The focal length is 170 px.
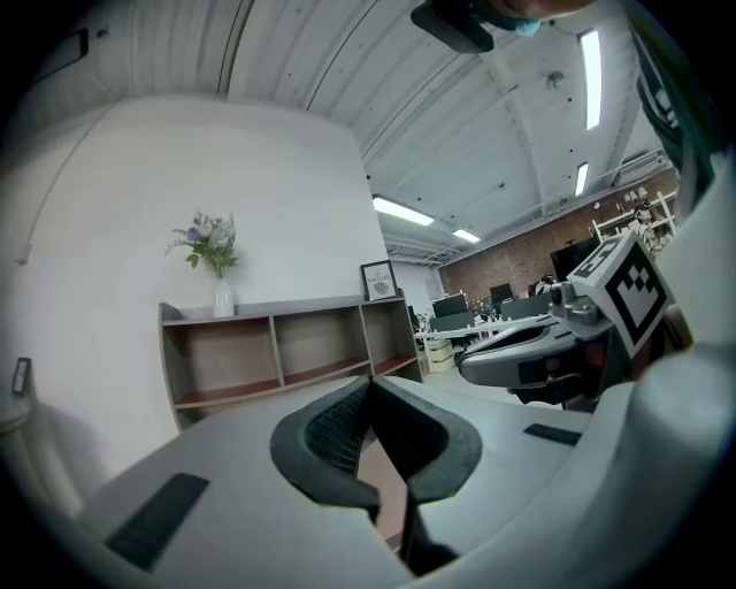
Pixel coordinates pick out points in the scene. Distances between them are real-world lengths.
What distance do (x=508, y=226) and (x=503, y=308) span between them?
3939 millimetres

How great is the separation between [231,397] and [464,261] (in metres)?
6.724

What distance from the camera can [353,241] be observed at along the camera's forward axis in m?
0.992

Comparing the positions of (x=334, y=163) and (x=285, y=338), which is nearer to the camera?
(x=285, y=338)

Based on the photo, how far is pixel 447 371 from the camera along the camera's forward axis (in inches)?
122.05

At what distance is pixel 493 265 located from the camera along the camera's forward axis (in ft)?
16.915

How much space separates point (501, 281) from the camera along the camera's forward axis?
16.378 ft

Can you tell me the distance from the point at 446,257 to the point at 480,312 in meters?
3.141

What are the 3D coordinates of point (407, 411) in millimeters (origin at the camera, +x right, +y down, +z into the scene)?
(18, 57, 73)

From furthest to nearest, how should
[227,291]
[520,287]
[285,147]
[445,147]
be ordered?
[520,287] > [445,147] > [285,147] > [227,291]

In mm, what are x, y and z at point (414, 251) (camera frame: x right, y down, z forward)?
(1317, -1256, 4992)

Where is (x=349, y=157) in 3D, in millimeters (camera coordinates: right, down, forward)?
(-173, -1125, 1212)

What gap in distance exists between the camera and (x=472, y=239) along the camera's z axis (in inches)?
176.36

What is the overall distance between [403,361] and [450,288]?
230.53 inches

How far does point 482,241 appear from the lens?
5.253m

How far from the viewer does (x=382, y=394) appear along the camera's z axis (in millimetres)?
91

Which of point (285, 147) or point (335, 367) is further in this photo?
point (285, 147)

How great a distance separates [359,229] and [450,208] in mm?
3313

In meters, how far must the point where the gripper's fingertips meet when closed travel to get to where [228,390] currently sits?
0.643

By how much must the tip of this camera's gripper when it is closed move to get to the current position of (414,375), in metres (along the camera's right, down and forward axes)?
(0.227, 0.380, 0.746)

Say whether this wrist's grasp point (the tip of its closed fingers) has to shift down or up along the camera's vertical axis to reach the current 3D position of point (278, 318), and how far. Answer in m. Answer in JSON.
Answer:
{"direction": "down", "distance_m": 0.037}

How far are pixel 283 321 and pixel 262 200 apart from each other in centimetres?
60.1

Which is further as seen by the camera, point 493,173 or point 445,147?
point 493,173

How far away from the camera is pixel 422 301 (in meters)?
5.077

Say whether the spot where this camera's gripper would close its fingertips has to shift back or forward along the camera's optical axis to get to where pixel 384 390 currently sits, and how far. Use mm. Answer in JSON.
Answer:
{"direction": "back", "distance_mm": 20}

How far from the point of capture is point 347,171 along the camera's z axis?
114.2 centimetres

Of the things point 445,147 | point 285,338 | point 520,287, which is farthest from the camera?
point 520,287
